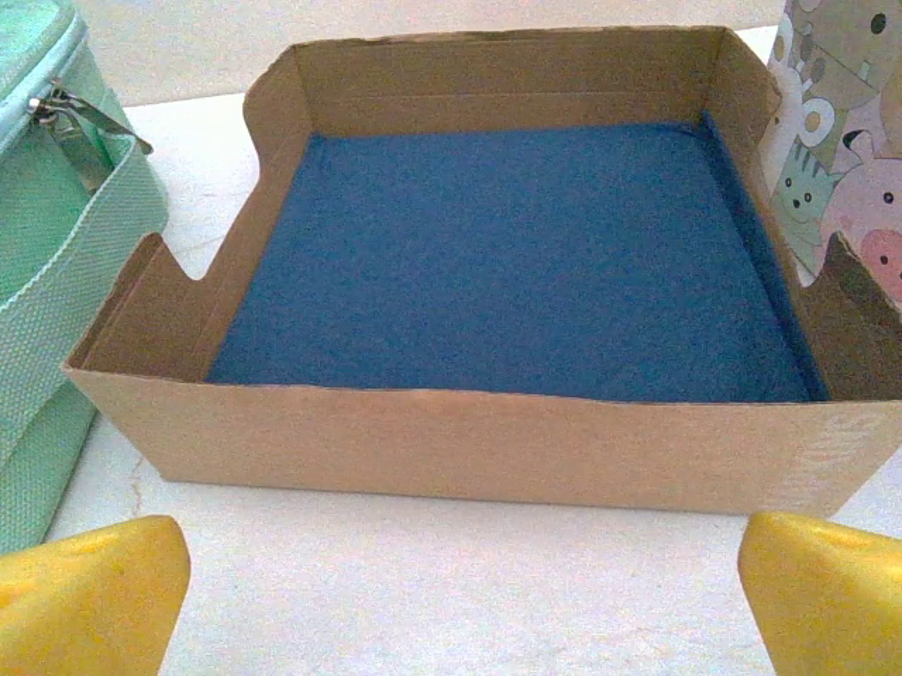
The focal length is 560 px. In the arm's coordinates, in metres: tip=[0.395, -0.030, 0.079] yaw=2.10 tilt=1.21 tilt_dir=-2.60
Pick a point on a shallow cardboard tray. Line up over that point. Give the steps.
Shallow cardboard tray: at (464, 444)
Going straight down, the gripper lands at: (474, 648)
Gap right in the picture ≈ 0.000 m
Gap up in the picture ≈ 0.035 m
Picture right, in the arm's axes = (cos(yaw), sin(yaw)) = (cos(2.10), sin(2.10)) = (-0.505, 0.863)
Picture up, in the arm's axes = (-sin(yaw), cos(yaw)) = (-0.863, -0.505)
Move = gap right × picture right + gap up × picture up = 0.000 × (-0.505, 0.863) + 0.035 × (-0.863, -0.505) = (-0.030, -0.018) m
Goal = tip + move = (0.395, -0.030) + (-0.030, -0.018) = (0.365, -0.048) m
Distance to move = √((-0.030)² + (-0.018)²) = 0.035 m
Lined up before the move (within 0.02 m)? 0.035 ≥ 0.02, so no
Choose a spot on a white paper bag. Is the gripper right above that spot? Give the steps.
White paper bag: at (846, 155)
Going straight down, the gripper lands at: (474, 648)
Gap right in the picture ≈ 0.128 m
Gap up in the picture ≈ 0.128 m
Picture right, in the arm's axes = (cos(yaw), sin(yaw)) = (cos(2.10), sin(2.10)) = (-0.505, 0.863)
Picture up, in the arm's axes = (-sin(yaw), cos(yaw)) = (-0.863, -0.505)
Move = gap right × picture right + gap up × picture up = 0.128 × (-0.505, 0.863) + 0.128 × (-0.863, -0.505) = (-0.175, 0.046) m
Goal = tip + move = (0.395, -0.030) + (-0.175, 0.046) = (0.220, 0.016) m
Distance to move = √((-0.175)² + 0.046²) = 0.181 m
Lined up (within 0.02 m)? 0.181 ≥ 0.02, so no
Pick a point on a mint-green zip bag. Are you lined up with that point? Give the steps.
Mint-green zip bag: at (57, 324)
Going straight down, the gripper lands at: (474, 648)
Gap right in the picture ≈ -0.122 m
Gap up in the picture ≈ 0.077 m
Picture right, in the arm's axes = (cos(yaw), sin(yaw)) = (cos(2.10), sin(2.10)) = (-0.505, 0.863)
Picture up, in the arm's axes = (-sin(yaw), cos(yaw)) = (-0.863, -0.505)
Move = gap right × picture right + gap up × picture up = -0.122 × (-0.505, 0.863) + 0.077 × (-0.863, -0.505) = (-0.005, -0.144) m
Goal = tip + move = (0.395, -0.030) + (-0.005, -0.144) = (0.390, -0.174) m
Distance to move = √((-0.005)² + (-0.144)²) = 0.144 m
Lined up (within 0.02 m)? 0.144 ≥ 0.02, so no
